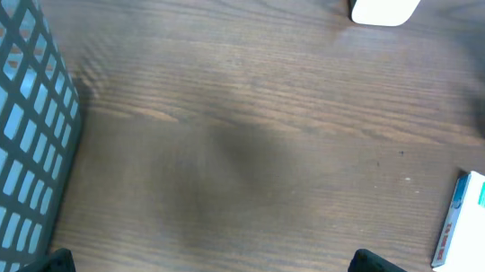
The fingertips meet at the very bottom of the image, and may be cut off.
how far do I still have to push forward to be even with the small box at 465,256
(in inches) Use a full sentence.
The small box at 465,256 lies ahead of the gripper tips, along the gripper axis, by 6.2 inches.
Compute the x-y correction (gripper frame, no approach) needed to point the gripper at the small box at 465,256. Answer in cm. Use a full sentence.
Aligning the claw with the small box at 465,256 in the gripper's frame takes 26.7 centimeters right and 14.9 centimeters down.
